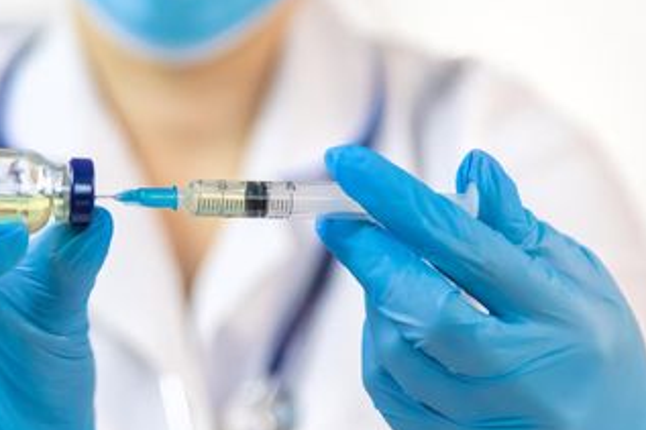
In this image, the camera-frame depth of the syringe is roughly 67.8cm.
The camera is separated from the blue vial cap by 66.0cm.
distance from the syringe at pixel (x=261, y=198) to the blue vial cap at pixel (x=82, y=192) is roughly 6.3cm
